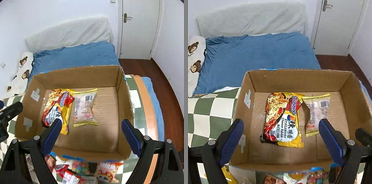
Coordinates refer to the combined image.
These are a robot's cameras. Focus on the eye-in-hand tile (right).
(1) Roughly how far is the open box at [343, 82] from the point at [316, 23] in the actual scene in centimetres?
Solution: 145.5
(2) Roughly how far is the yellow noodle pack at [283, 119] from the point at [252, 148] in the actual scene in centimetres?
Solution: 12.0
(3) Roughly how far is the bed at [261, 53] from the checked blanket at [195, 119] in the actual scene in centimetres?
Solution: 92.3
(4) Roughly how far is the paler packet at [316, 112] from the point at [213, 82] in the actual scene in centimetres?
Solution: 89.8
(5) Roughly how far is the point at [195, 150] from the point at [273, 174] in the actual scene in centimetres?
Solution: 25.5
